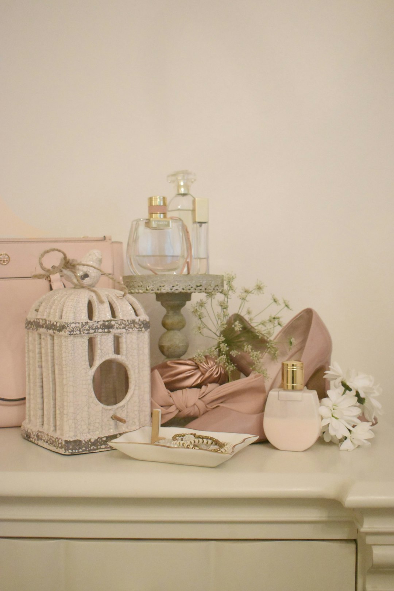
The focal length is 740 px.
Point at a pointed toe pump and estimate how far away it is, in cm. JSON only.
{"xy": [300, 350], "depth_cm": 86.6}
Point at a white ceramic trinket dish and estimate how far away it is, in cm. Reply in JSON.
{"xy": [179, 454], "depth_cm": 71.1}
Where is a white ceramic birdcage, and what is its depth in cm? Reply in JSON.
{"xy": [85, 369], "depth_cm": 75.0}
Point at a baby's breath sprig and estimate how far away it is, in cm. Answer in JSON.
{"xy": [237, 325], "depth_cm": 86.1}
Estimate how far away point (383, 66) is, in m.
1.029
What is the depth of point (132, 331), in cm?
77.8
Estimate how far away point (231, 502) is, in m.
0.692
